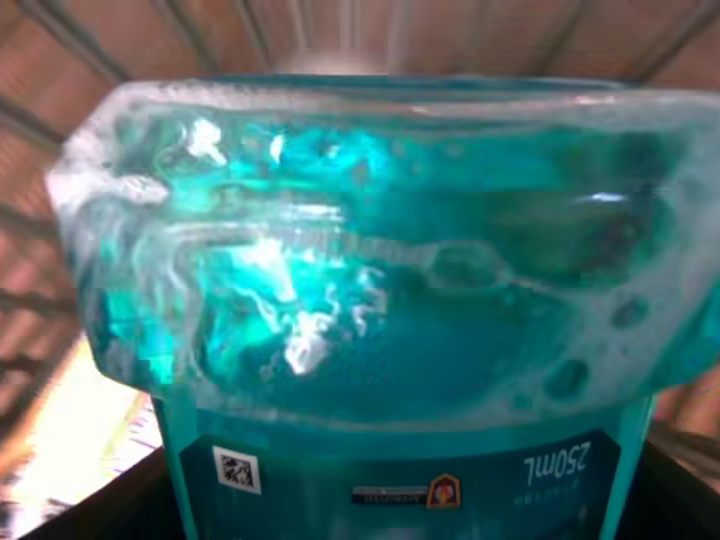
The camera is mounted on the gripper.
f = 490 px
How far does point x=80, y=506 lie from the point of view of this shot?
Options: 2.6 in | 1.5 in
2.6 in
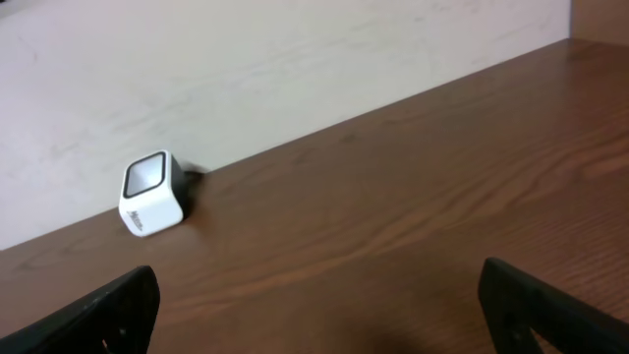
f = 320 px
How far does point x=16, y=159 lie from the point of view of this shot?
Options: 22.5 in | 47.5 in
22.5 in
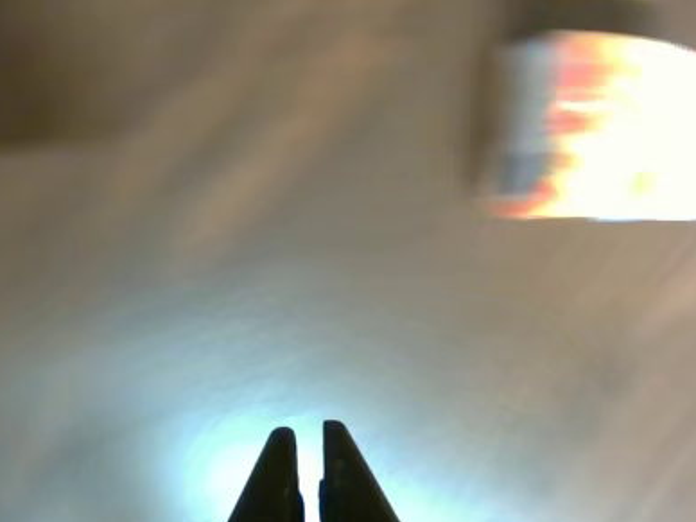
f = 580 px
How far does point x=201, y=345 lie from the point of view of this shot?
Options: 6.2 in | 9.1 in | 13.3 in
6.2 in
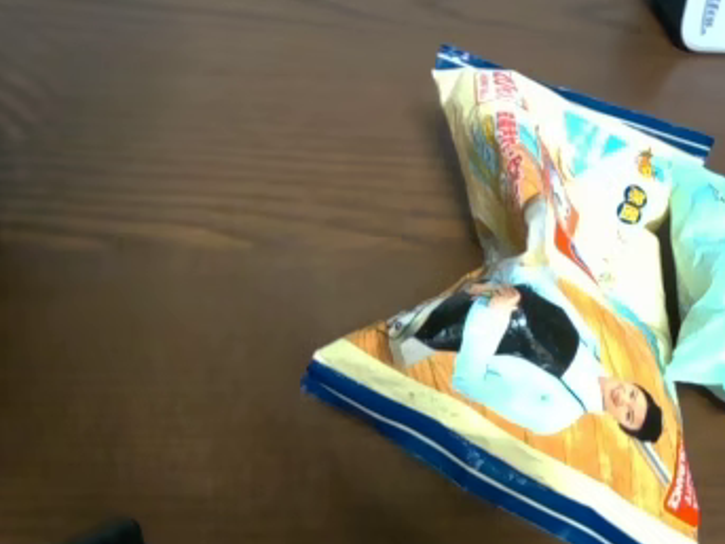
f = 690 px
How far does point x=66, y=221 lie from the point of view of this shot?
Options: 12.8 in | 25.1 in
12.8 in
